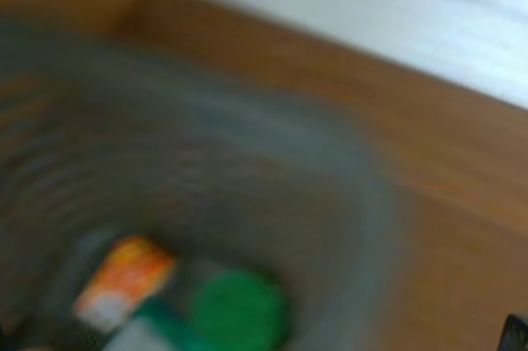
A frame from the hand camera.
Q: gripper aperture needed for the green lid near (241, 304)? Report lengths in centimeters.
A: ~7.0 cm
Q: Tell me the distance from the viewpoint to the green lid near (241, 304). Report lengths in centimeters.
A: ~38.5 cm
